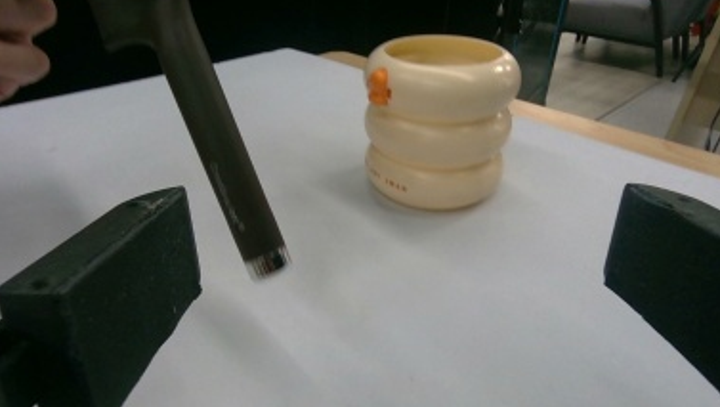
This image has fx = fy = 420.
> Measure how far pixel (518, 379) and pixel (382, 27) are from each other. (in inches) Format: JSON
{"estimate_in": 46.2}
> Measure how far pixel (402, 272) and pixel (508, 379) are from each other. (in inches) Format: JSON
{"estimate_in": 3.2}
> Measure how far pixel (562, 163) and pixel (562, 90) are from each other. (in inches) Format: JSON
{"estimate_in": 101.2}
